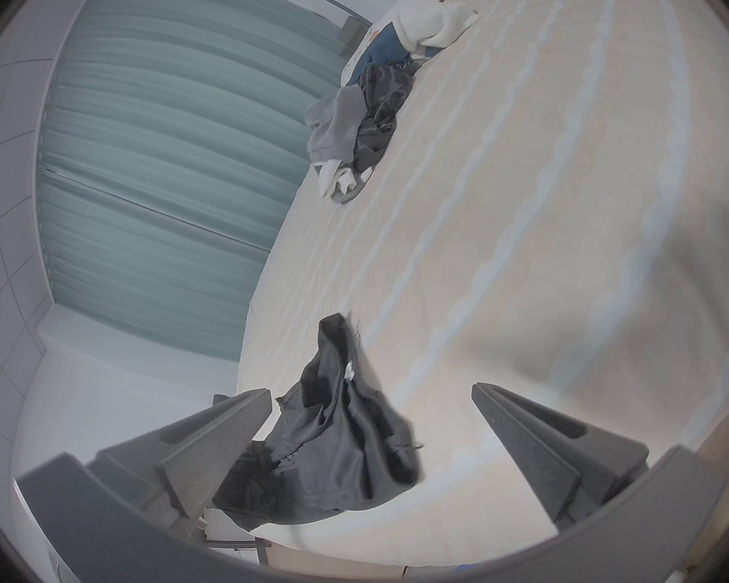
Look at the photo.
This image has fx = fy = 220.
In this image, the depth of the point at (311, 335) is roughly 370 mm.
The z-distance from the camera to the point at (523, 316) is 112 mm.
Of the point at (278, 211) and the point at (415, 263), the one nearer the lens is the point at (415, 263).
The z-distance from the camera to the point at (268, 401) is 88 mm.
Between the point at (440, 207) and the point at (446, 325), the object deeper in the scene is the point at (440, 207).
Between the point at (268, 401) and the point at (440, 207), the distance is 202 mm.
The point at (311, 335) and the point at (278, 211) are 1476 mm apart.
